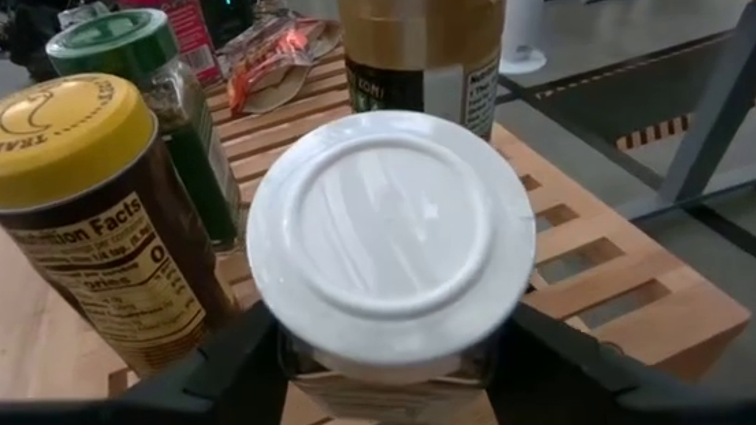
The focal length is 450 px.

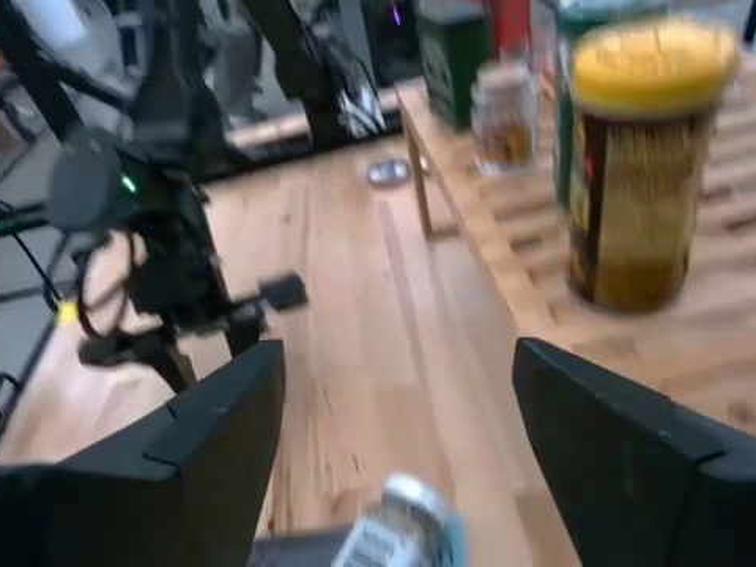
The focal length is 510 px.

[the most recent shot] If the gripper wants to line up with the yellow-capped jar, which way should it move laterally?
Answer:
right
